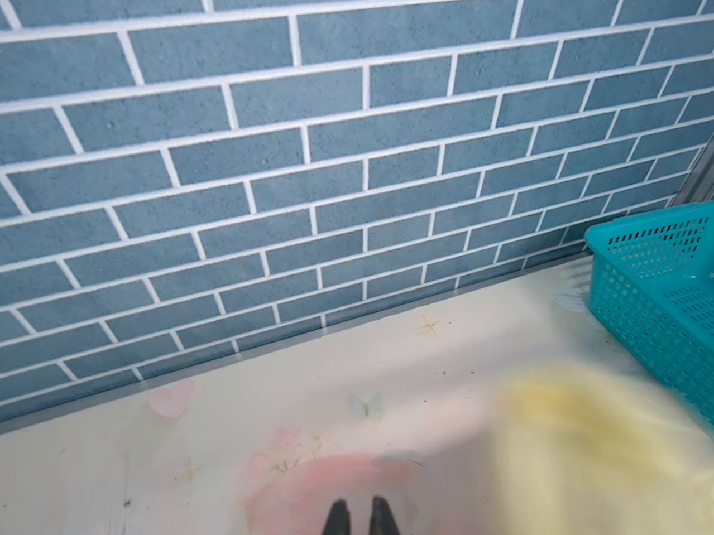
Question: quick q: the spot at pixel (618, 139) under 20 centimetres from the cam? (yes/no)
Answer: No.

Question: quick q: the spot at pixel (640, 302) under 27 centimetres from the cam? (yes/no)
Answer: No.

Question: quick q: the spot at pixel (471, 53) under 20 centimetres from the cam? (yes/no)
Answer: No.

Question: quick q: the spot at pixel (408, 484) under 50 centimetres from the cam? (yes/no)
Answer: Yes.

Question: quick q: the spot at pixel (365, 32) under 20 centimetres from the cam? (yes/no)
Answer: No.

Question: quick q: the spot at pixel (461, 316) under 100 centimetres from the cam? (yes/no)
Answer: Yes.

